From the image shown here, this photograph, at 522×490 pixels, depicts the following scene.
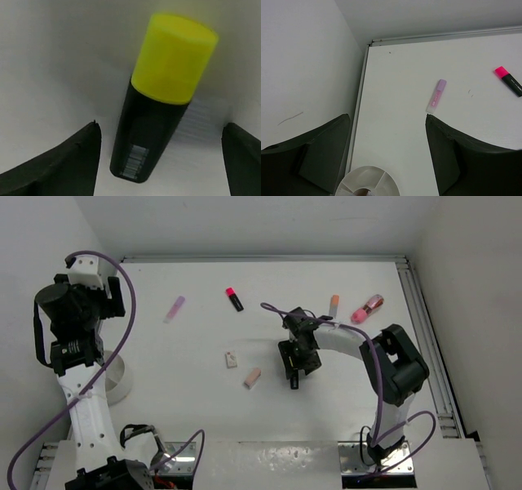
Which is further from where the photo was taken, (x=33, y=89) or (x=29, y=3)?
(x=33, y=89)

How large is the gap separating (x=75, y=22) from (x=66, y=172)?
0.060 meters

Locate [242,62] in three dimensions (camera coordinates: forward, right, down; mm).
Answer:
(118, 46, -15)

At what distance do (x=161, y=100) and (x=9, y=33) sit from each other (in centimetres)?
7.4

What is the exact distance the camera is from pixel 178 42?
106mm

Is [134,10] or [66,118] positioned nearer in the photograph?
[134,10]

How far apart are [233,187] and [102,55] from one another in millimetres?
79

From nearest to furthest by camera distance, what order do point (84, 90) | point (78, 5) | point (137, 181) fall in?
point (78, 5) → point (84, 90) → point (137, 181)

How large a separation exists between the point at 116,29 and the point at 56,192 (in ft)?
0.215

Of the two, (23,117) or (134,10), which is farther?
(23,117)

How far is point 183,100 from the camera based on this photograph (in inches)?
4.81

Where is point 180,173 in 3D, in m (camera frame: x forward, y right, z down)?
(0.178, 0.030, 0.045)

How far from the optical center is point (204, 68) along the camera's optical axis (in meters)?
0.116

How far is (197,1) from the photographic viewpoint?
0.347 feet

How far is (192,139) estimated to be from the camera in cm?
15.6

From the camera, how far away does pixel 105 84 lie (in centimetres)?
14.4

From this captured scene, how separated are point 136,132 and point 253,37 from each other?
6.7 centimetres

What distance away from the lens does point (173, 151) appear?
0.542ft

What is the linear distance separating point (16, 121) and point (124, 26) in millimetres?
96

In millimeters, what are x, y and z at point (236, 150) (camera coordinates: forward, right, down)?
(116, 42, 21)

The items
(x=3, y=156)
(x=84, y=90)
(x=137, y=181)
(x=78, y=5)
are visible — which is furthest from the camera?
(x=3, y=156)

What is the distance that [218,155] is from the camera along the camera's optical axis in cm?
15.9

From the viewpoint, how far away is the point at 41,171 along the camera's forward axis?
90 millimetres
